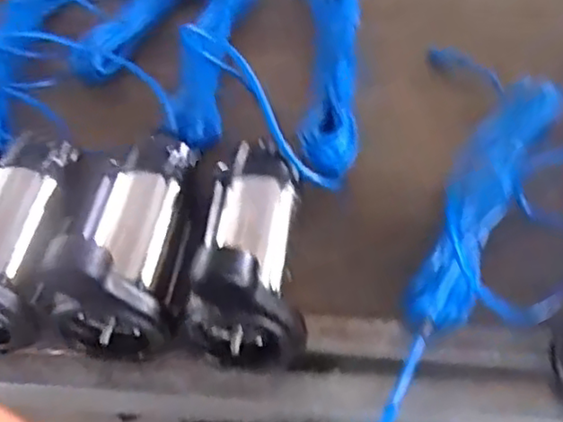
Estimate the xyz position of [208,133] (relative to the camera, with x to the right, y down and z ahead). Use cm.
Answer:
(-8.6, -9.2, 79.5)

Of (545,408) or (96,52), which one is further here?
(96,52)

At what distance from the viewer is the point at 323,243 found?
77.9cm

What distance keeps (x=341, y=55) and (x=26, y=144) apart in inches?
15.29

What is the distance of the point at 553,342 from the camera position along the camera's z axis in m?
0.647

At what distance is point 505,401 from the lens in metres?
0.654

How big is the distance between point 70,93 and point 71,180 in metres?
0.208

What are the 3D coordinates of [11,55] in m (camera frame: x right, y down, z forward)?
(-0.357, -0.206, 0.896)

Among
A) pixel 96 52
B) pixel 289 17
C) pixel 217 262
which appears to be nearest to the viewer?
pixel 217 262

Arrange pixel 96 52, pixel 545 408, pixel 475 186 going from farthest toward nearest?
pixel 96 52
pixel 475 186
pixel 545 408

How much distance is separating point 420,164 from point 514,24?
249mm

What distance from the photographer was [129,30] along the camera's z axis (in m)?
0.922

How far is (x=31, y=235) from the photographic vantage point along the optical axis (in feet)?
2.480

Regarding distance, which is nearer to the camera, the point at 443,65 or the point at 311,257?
the point at 311,257

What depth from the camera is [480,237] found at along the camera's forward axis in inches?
27.82

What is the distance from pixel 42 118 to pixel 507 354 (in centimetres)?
61.7

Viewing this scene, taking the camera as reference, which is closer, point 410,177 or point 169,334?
point 169,334

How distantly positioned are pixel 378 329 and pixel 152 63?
50.7 centimetres

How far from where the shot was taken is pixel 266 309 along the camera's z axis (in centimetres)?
58.1

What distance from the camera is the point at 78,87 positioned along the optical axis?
91.2 cm

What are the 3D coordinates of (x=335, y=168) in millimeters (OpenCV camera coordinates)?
(62, -49, 767)

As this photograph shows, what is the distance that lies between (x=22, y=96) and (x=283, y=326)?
0.492 m

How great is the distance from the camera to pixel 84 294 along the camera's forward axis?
59.7cm
